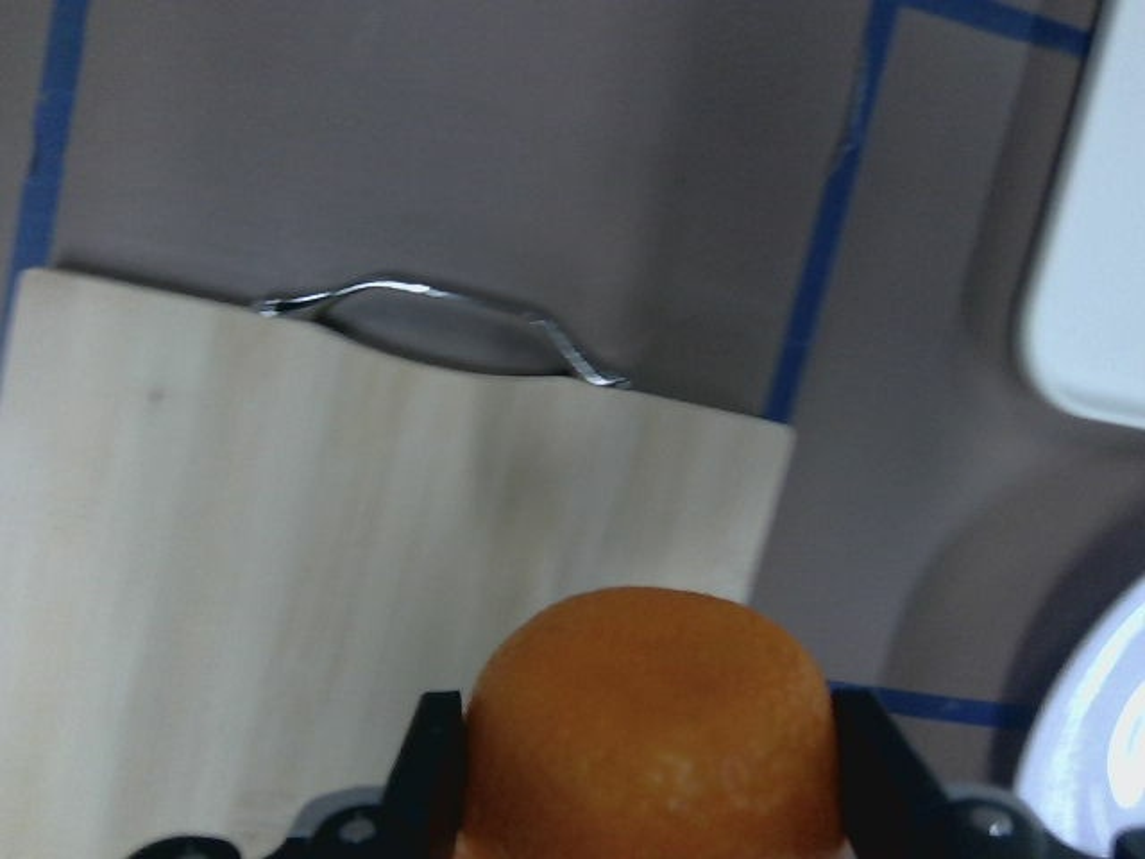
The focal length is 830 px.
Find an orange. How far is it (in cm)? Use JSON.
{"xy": [650, 723], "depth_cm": 13.2}
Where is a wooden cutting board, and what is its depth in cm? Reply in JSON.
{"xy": [276, 528], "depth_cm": 25.7}
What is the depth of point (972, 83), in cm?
27.8
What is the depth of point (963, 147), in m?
0.28
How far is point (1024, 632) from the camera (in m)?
0.31
